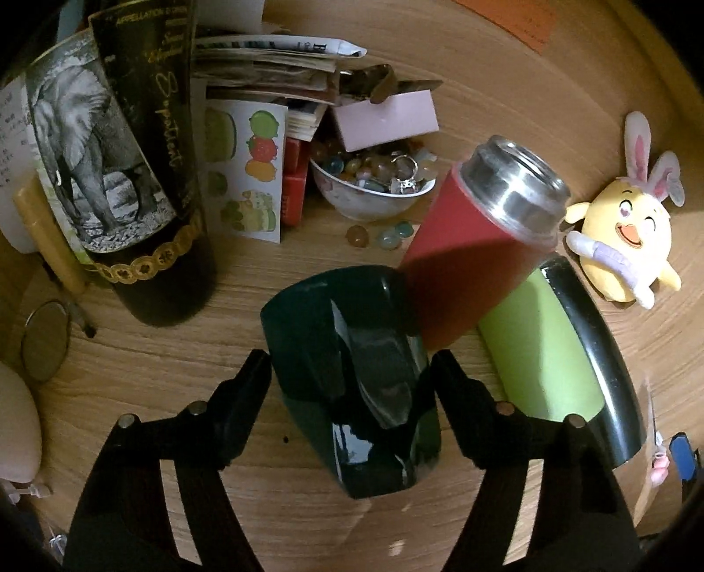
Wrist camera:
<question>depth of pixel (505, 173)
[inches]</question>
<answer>Approximately 3.2 inches</answer>
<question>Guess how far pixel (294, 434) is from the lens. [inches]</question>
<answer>Approximately 4.9 inches</answer>
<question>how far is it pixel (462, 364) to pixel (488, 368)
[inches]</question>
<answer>Approximately 1.0 inches</answer>
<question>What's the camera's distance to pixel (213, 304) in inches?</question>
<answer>Approximately 6.1 inches</answer>
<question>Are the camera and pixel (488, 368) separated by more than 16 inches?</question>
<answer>No</answer>
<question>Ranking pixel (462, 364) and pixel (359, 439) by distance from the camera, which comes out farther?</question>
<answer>Pixel (462, 364)</answer>
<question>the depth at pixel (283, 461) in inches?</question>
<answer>Approximately 4.5 inches</answer>
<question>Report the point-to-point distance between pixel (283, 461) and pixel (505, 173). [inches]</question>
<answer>Approximately 6.4 inches</answer>
